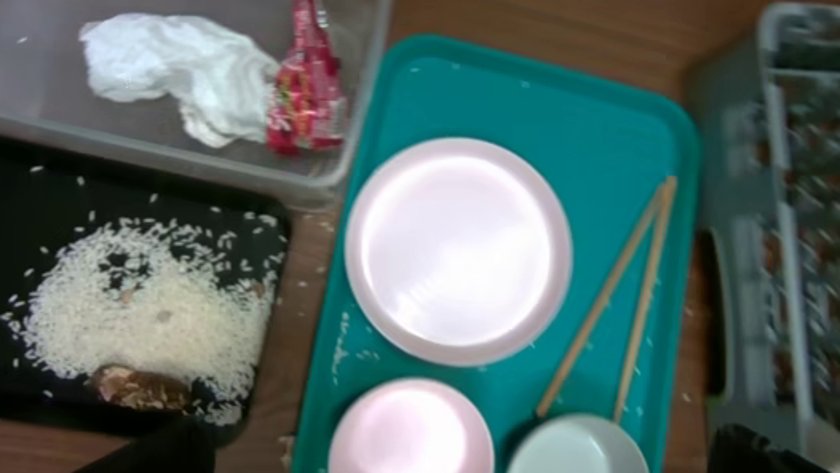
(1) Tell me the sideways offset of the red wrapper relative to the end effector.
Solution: 11.9 centimeters to the left
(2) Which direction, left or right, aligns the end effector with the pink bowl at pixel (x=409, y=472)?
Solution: Left
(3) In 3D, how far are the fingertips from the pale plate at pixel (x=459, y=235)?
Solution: ~35.0 centimeters
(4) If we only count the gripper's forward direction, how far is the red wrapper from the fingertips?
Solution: ~33.7 centimeters
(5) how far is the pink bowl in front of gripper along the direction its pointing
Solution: ~22.0 centimeters
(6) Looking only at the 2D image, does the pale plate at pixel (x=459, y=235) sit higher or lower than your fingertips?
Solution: Higher
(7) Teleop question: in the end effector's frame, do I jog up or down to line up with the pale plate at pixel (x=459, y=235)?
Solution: Down
